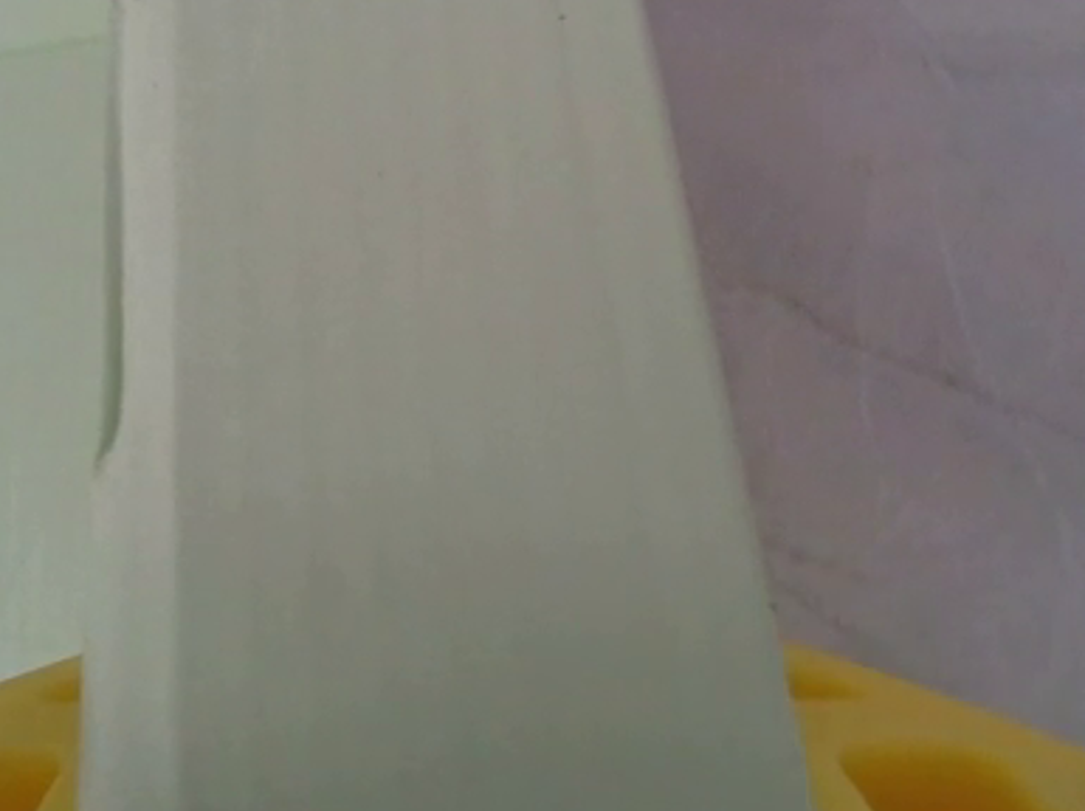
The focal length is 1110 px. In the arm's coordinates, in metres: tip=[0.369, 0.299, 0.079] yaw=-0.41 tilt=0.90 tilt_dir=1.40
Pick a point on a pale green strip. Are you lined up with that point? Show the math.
Pale green strip: pixel (390, 161)
Going straight down, the gripper lands at: (450, 694)
Offset right in the image ~ 0.008 m (measured parallel to the ground, though from here the point appears left of the landing spot)
Offset up in the image ~ 0.029 m
Image right, in the arm's axes = (cos(yaw), sin(yaw)) = (cos(-0.41), sin(-0.41)) = (0.917, -0.399)
Image up, in the arm's axes = (-sin(yaw), cos(yaw)) = (0.399, 0.917)
Move = offset right * image right + offset up * image up = 0.008 * (0.917, -0.399) + 0.029 * (0.399, 0.917) = (0.019, 0.023) m
Goal = tip + move = (0.369, 0.299) + (0.019, 0.023) = (0.388, 0.322) m
Distance to move = sqrt(0.019**2 + 0.023**2) = 0.030 m
Lined up (within 0.02 m)? 0.030 >= 0.02, so no
